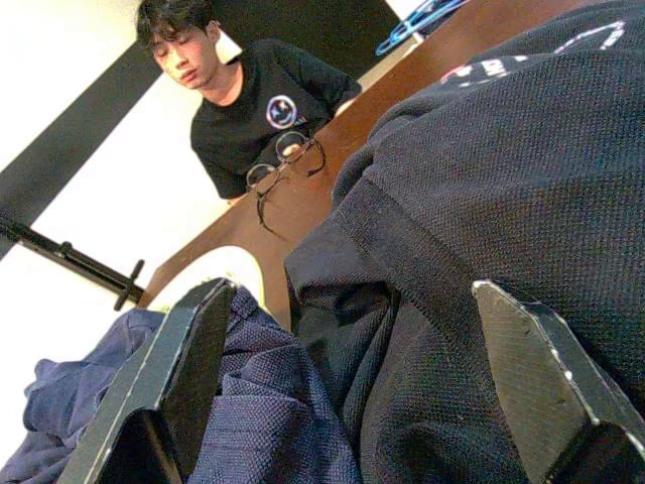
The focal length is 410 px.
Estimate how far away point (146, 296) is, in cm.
84.1
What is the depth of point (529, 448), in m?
0.081
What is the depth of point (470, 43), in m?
0.413
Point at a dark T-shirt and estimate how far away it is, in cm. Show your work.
Pixel: (292, 91)
Endpoints: (200, 158), (317, 59)
Size in pixels = √((317 - 200)² + (158 - 59)²) = 153 px
Physical size ≈ 39.3 cm
Depth = focal length · physical size / size in pixels = 410 · 39.3 / 153 = 105.3 cm
